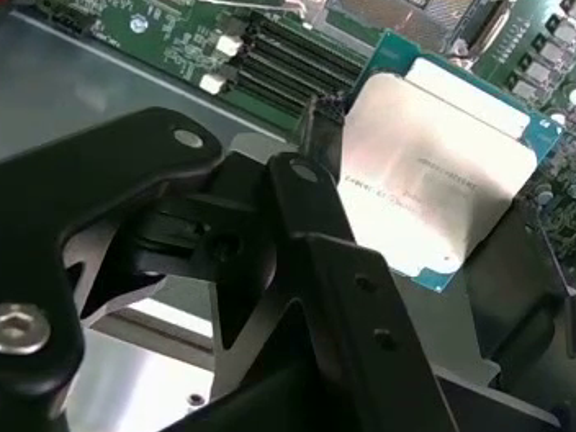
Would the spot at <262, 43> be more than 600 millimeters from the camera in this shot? No.
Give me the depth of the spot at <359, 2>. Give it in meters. 0.279 meters.
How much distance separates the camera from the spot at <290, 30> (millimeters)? 291 millimeters.
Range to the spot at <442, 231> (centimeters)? 15.0 centimeters.
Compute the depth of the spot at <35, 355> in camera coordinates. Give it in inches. 2.5 inches.
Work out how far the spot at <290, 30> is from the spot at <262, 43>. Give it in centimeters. 1.4 centimeters.
